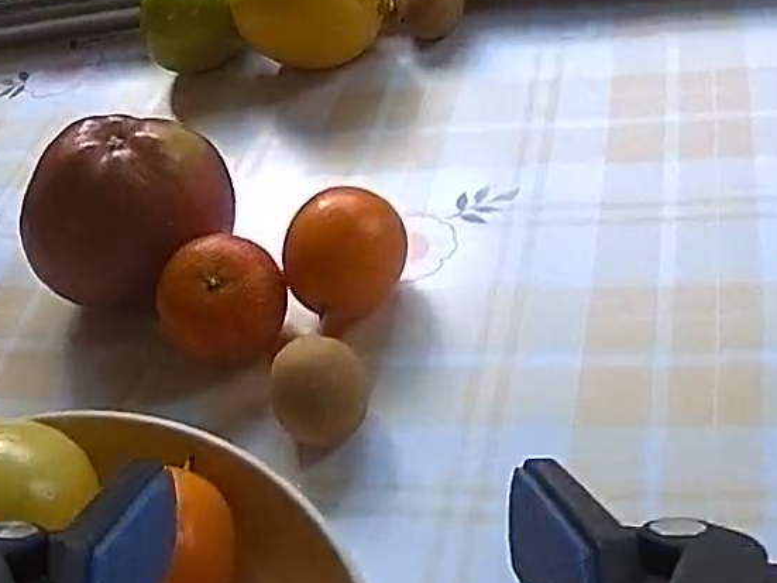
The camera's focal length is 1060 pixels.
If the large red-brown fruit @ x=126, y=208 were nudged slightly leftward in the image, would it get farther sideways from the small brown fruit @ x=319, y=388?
Yes

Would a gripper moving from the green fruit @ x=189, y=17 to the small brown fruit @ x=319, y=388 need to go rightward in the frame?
Yes

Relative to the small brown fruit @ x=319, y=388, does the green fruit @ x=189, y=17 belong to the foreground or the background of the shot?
The background

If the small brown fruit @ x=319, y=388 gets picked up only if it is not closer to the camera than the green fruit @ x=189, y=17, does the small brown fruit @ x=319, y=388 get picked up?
No

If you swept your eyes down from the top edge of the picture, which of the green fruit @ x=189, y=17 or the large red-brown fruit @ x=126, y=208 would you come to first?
The green fruit

